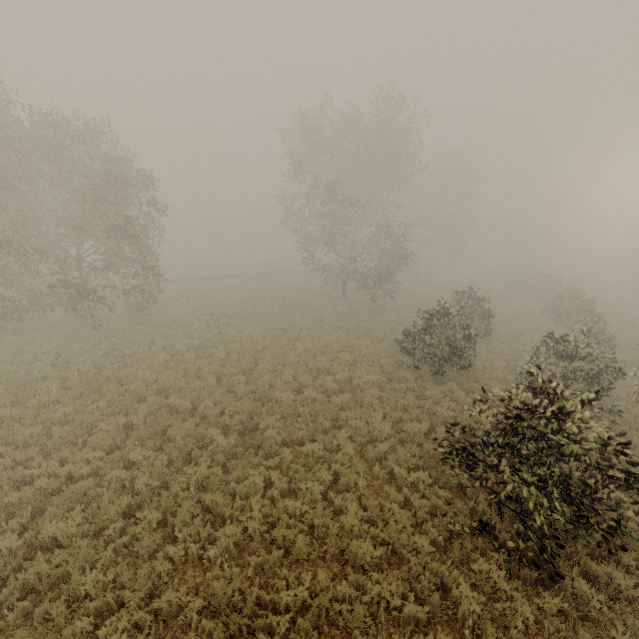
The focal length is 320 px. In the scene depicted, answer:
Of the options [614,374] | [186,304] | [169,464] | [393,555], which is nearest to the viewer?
[393,555]

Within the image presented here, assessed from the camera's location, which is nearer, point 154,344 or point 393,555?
point 393,555

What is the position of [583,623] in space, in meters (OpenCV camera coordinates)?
(4.72, 5.43, 5.71)

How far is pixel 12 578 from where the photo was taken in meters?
5.77

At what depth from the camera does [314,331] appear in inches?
824

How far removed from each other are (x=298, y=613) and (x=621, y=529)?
627 cm

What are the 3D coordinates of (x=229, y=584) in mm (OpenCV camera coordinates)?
(-1622, 4758, 5734)

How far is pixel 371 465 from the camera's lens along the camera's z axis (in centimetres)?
941

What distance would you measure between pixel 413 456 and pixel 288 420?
413 cm

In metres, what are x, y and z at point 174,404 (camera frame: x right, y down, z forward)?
(-5.37, 3.15, 11.80)

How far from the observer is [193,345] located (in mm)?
17641

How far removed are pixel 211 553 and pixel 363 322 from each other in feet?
61.4

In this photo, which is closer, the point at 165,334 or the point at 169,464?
the point at 169,464

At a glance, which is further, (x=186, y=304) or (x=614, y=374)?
(x=186, y=304)

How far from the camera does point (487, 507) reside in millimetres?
7730

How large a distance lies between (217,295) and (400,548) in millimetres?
29269

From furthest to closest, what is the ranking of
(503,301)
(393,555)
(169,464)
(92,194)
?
(503,301) > (92,194) > (169,464) > (393,555)

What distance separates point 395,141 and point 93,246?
78.7 feet

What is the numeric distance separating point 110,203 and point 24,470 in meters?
14.5

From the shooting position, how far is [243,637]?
508 cm

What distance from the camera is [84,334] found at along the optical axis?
1789cm

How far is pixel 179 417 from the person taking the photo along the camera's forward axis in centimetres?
1031
